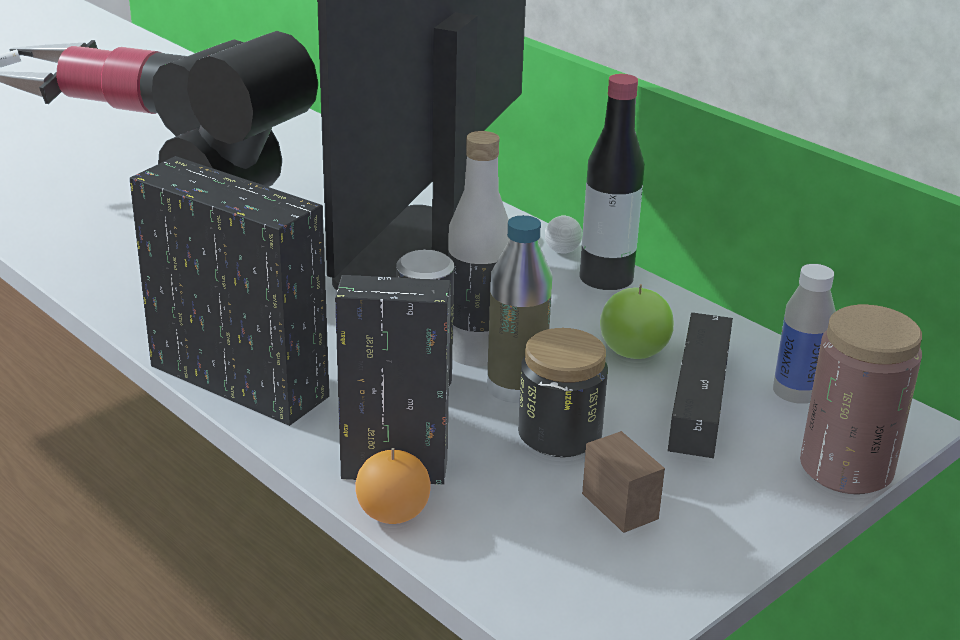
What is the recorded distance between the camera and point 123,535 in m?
2.329

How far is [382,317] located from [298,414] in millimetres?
202

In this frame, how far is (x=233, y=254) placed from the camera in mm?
1187

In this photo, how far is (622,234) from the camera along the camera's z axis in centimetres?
144.6

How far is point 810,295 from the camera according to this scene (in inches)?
49.25

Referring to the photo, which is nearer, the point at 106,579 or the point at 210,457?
the point at 106,579

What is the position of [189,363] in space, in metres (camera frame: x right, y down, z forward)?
(-0.275, 0.041, 1.288)

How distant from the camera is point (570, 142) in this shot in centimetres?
177.3

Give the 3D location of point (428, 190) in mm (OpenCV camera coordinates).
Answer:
(-64, -160, 1682)

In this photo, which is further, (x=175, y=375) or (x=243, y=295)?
(x=175, y=375)

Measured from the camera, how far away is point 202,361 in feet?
4.186

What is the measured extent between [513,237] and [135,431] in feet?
5.119

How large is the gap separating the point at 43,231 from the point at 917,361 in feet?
3.204

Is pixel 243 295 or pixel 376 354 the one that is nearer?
pixel 376 354

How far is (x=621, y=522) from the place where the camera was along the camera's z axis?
44.39 inches

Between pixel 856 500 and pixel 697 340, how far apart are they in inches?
9.02

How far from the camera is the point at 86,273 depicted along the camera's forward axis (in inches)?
58.26
